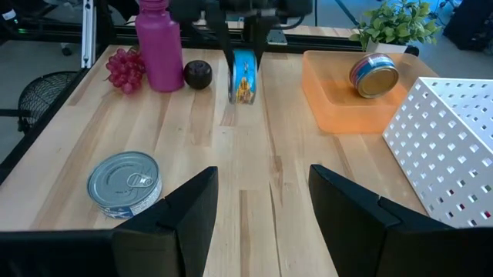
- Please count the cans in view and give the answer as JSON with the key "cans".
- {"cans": 3}
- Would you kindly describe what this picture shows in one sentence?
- A wooden table holds cans, a bunch of grapes, a dark round fruit-like item, a pink-purple bottle, an orange tray and a white perforated basket, with a dark gripper in the foreground and a robotic arm holding a can at the back.
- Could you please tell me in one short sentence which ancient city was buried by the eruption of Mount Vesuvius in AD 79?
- Pompeii was buried by that eruption.
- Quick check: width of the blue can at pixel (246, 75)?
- 3.4 cm, roughly.
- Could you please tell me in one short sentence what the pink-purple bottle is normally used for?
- It is normally used for holding drinks.
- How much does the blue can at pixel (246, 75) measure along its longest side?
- It measures roughly 7.7 cm.
